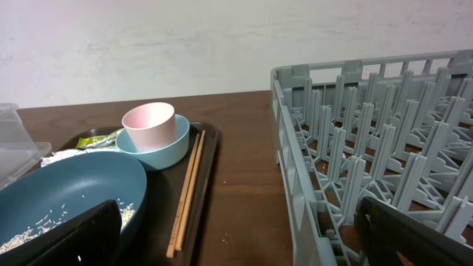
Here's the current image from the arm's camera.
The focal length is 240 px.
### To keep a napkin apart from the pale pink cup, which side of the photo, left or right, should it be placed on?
right

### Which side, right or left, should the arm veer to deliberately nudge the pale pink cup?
left

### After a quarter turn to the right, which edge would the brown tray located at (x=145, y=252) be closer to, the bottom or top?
top

